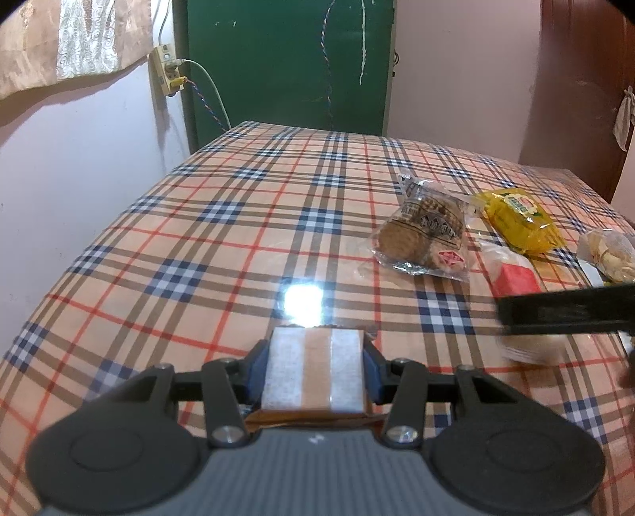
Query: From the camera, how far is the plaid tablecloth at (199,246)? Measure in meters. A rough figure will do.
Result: 0.23 m
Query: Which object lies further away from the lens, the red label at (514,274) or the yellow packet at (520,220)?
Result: The yellow packet
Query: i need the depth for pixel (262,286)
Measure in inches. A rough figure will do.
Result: 8 in
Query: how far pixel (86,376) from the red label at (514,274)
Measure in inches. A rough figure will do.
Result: 12 in
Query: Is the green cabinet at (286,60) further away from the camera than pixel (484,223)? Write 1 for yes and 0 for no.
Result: 1
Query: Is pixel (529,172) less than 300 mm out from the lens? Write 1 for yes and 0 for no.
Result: 0
